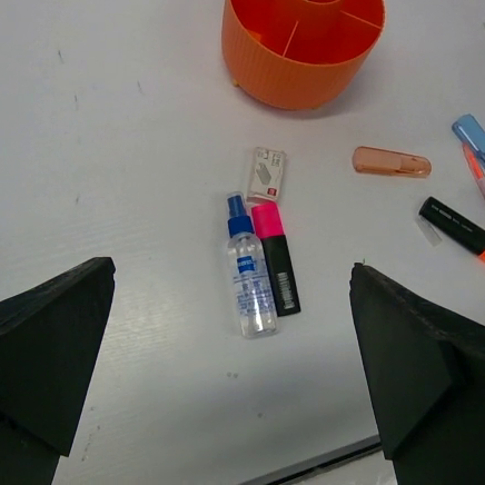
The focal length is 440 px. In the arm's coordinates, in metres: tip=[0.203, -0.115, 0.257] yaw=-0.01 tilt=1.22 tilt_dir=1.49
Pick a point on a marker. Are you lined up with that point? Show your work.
Marker: pixel (280, 265)
Going straight down, the gripper lands at: (193, 331)
Error right in the image ≈ 0.076 m
Error up in the image ≈ 0.059 m
Image right, in the arm's axes = (cos(yaw), sin(yaw)) = (cos(-0.01), sin(-0.01)) = (1.000, -0.010)
Image up, in the arm's axes = (-sin(yaw), cos(yaw)) = (0.010, 1.000)
Move = error right · image right + error up · image up = 0.076 · (1.000, -0.010) + 0.059 · (0.010, 1.000) = (0.077, 0.058) m
New position = tip + move = (0.203, -0.115) + (0.077, 0.058) = (0.280, -0.057) m
Length of the move = √(0.077² + 0.058²) = 0.096 m
Lined up (within 0.02 m)? 0.096 ≥ 0.02, so no
